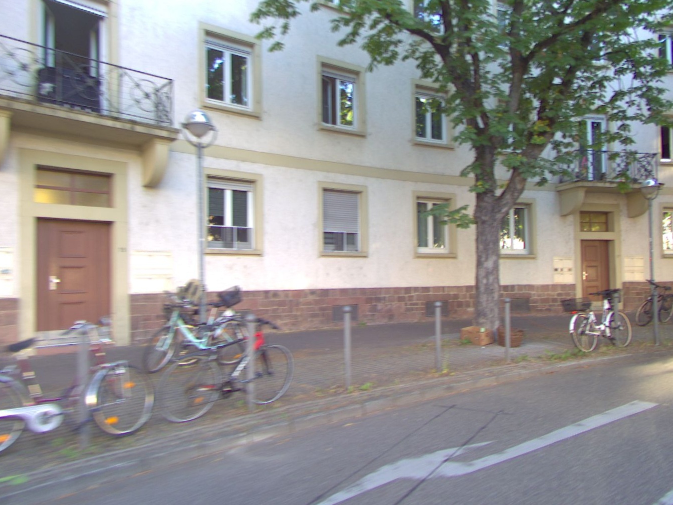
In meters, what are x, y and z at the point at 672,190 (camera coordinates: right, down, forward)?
(11.12, -1.98, 17.01)

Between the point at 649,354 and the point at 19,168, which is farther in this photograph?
the point at 649,354

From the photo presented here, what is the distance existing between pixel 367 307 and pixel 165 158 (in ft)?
20.1

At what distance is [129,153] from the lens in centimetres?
947

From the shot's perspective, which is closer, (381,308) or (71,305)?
(71,305)

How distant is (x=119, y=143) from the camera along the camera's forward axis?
931 cm

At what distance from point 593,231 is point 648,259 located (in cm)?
214

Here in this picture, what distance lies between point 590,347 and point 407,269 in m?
5.27

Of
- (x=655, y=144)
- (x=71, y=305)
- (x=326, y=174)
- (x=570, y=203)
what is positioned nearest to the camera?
(x=71, y=305)

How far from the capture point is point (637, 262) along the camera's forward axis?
16606mm

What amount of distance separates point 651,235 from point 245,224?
44.7 ft

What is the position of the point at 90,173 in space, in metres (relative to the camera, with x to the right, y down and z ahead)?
(-4.66, -1.44, 9.20)

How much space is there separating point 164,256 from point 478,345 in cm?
638

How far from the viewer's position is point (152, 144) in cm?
923

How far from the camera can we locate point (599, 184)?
1550 cm

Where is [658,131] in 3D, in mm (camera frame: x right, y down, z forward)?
(10698, -3862, 17063)

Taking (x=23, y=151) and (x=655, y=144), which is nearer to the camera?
(x=23, y=151)

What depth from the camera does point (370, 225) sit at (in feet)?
42.6

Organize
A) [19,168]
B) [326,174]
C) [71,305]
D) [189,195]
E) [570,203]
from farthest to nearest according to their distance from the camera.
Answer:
[570,203], [326,174], [189,195], [71,305], [19,168]

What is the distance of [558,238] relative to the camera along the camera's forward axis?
15.7 m

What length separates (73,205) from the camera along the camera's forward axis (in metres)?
8.75

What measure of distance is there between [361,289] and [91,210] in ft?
21.5

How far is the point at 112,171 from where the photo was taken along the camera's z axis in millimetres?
9231
